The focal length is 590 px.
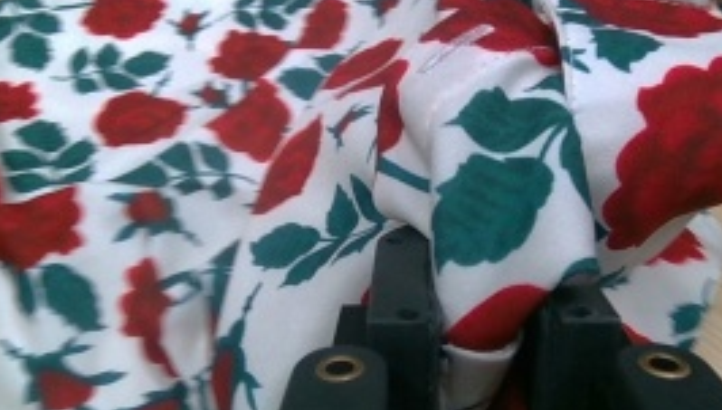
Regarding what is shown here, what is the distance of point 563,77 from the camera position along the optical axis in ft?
0.311

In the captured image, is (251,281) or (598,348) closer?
(598,348)

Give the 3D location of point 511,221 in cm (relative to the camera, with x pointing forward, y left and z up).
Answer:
(8.5, -2.2, -0.2)

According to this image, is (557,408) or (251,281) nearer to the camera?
(557,408)

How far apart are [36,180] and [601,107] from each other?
18.5cm

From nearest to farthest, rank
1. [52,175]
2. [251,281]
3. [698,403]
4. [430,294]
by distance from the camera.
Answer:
[698,403], [430,294], [251,281], [52,175]

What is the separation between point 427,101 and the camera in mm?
104

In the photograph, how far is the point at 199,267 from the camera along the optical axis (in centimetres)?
18.8

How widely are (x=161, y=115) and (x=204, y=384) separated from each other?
0.106 meters

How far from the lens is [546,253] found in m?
0.081

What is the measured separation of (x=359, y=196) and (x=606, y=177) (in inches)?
2.30

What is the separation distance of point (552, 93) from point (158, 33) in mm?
204

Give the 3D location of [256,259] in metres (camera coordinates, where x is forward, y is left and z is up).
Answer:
(0.153, 0.026, -0.014)

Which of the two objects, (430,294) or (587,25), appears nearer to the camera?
(430,294)

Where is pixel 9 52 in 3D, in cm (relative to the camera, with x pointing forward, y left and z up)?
(24.4, 13.5, 5.9)

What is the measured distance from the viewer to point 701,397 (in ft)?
0.195

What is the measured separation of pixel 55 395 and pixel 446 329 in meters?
0.121

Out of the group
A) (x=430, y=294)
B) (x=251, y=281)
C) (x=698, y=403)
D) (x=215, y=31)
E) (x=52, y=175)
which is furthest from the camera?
(x=215, y=31)

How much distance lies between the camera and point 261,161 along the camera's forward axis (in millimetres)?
213

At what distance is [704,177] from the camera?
0.086 metres

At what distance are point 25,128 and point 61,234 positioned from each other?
5.5cm

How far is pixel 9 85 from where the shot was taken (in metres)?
0.233

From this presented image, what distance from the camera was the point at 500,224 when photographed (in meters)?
0.085
